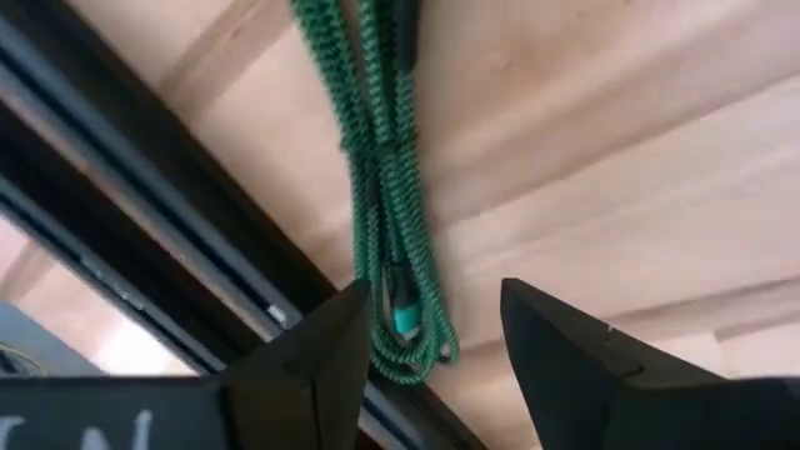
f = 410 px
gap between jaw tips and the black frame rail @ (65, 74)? 11 cm
